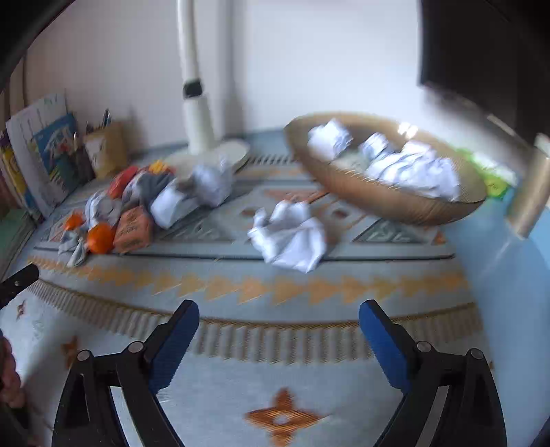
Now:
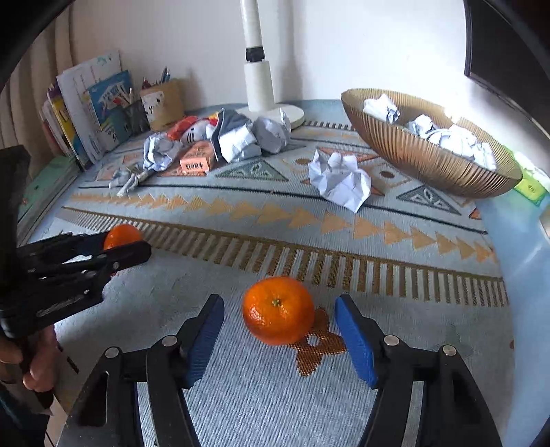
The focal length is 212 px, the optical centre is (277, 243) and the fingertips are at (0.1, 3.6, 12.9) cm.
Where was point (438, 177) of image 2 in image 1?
[396, 214]
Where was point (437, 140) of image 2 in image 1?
[393, 176]
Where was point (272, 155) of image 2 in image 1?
[214, 209]
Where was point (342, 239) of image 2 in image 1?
[298, 307]
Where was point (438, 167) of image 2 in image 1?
[395, 208]
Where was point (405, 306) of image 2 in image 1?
[373, 367]
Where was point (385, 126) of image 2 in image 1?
[332, 171]
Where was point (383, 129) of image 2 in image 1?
[331, 174]
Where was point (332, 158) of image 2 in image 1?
[278, 211]
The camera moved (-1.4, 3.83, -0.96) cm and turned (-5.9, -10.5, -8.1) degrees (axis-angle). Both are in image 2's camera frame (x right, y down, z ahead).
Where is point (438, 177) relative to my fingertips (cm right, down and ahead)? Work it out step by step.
Same point in image 1: (396, 214)
Lens distortion: too large to triangulate
Depth ~ 14.7 cm
Right of the camera ~ 14.8 cm
Down from the camera ~ -6.0 cm
From the fingertips = (right, down, depth) - fingertips = (14.8, -6.0, 14.7) - (0.1, 3.6, 12.9) = (14.7, -9.6, 1.8) cm
Between the fingers? no
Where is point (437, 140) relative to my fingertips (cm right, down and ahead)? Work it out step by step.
Same point in image 1: (393, 176)
Lens distortion: too large to triangulate
Depth ~ 16.1 cm
Right of the camera ~ 17.4 cm
Down from the camera ~ -11.1 cm
From the fingertips = (right, down, depth) - fingertips = (17.4, -11.1, 16.1) - (0.1, 3.6, 12.9) = (17.3, -14.7, 3.2) cm
Between the fingers? no
